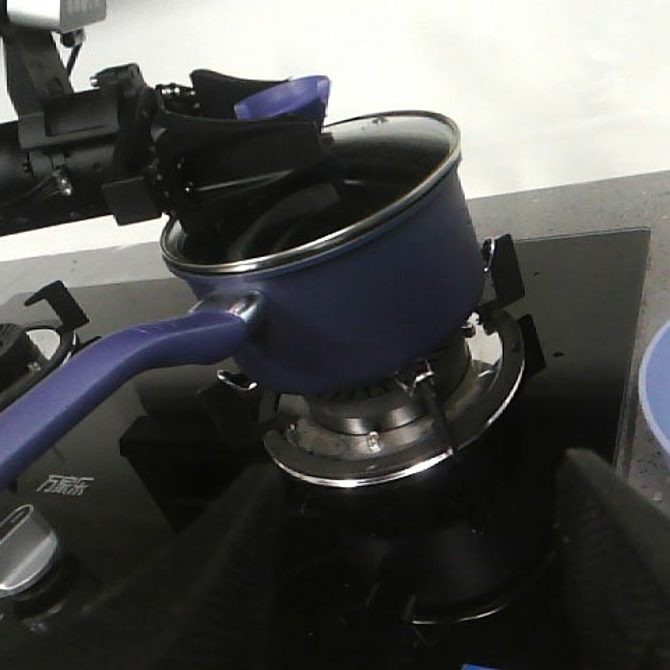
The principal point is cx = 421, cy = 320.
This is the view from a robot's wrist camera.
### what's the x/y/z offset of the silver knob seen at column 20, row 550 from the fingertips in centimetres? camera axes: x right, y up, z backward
(-23.3, -10.2, -28.2)

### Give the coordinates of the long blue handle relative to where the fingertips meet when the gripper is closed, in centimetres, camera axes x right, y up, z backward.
(-9.4, 2.4, -17.6)

